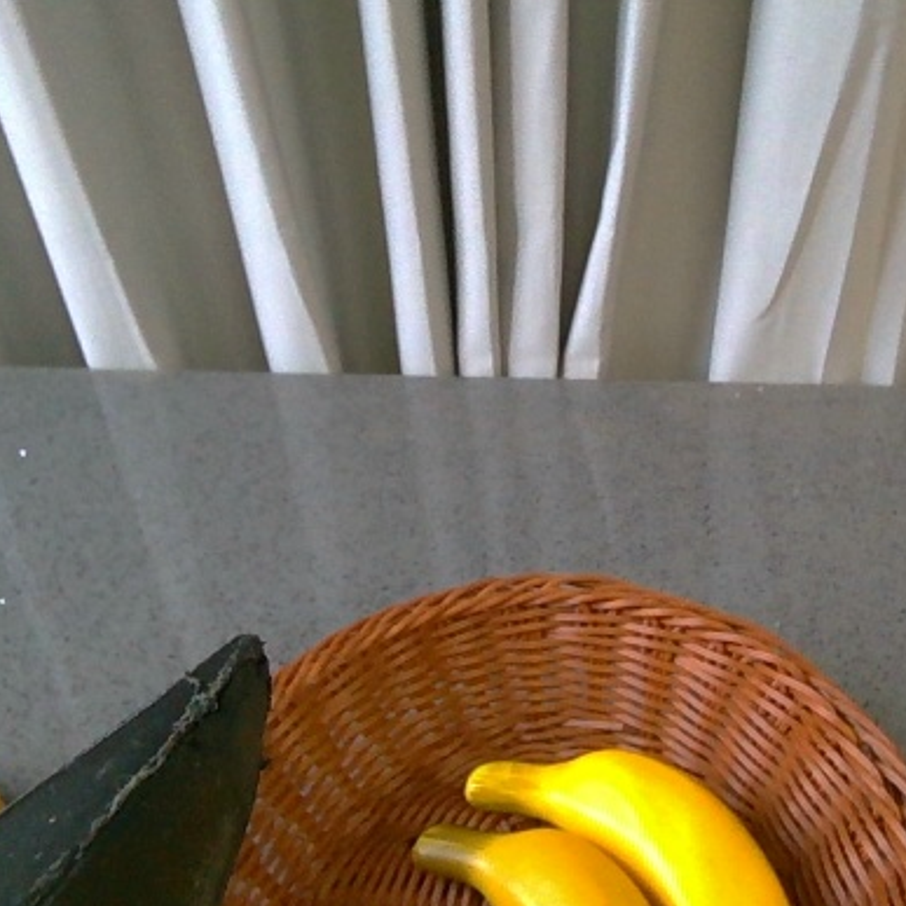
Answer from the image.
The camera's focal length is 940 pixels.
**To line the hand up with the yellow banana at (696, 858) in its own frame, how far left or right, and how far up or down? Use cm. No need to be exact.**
3 centimeters right, 17 centimeters down

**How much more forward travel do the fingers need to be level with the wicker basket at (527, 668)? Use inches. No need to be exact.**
8 inches

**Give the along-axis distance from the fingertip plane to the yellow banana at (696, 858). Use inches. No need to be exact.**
4 inches

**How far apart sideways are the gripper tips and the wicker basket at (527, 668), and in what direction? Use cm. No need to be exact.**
3 centimeters left

